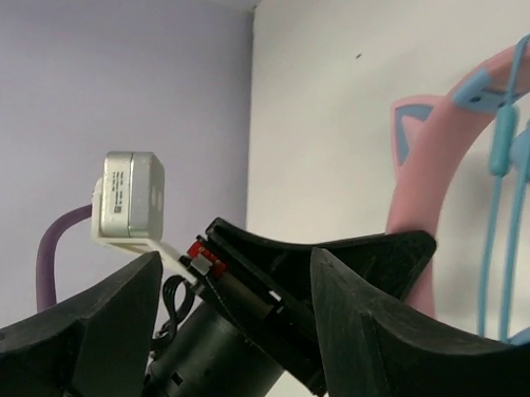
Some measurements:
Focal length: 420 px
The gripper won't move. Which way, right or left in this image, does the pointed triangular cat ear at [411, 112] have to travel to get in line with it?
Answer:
Left
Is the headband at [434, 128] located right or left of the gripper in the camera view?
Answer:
Right
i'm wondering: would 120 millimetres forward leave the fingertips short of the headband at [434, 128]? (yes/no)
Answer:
No
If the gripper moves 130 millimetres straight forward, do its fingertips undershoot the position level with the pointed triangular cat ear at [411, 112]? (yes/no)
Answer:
No
